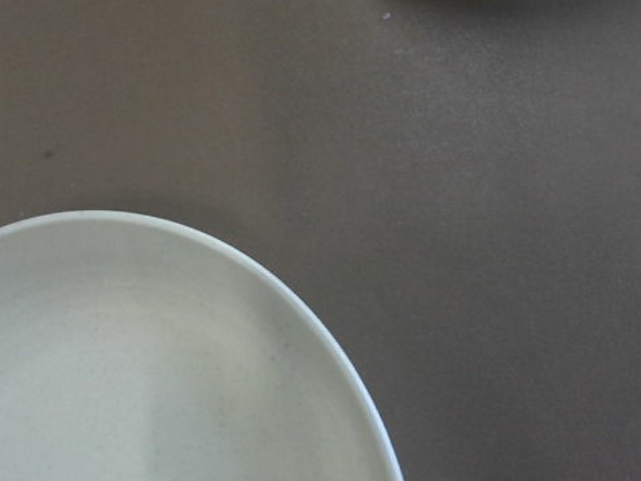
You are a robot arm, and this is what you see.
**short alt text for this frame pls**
Pale round dish partly in frame on a grey-brown surface

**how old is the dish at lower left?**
Can't tell its age from a photo.

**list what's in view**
pale round dish, grey-brown surface, dark-edged object cut off at top

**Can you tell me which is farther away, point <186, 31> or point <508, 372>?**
Between point <508, 372> and point <186, 31>, the one that lies farther from the camera is point <186, 31>.

